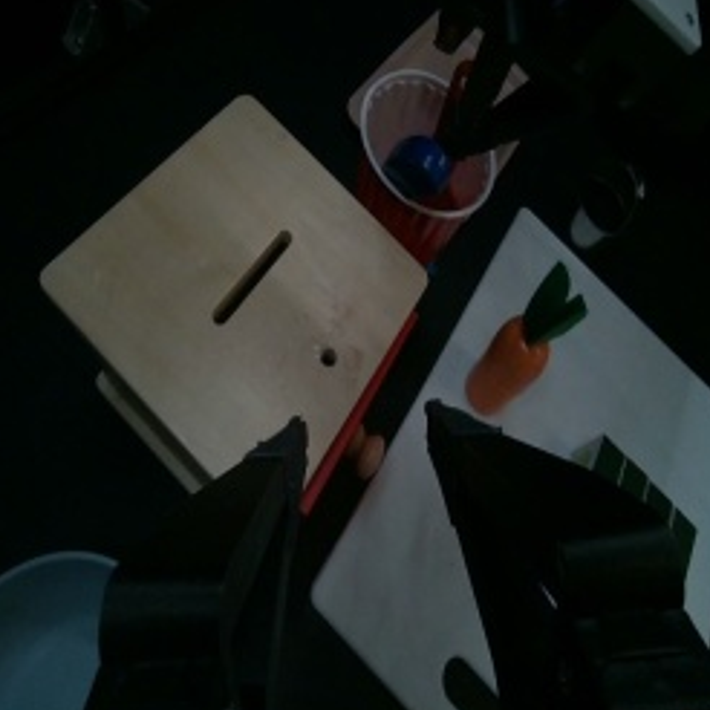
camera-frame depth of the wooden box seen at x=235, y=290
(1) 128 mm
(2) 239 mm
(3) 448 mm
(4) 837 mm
2
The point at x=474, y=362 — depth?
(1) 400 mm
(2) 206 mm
1
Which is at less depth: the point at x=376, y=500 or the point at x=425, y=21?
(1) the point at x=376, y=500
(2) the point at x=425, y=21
1
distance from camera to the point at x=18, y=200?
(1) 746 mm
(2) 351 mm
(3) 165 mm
2
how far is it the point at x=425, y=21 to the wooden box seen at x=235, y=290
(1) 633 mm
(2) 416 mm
2
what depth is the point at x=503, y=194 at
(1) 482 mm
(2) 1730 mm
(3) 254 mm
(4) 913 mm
1
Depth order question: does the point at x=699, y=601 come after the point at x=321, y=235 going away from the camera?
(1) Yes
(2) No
1
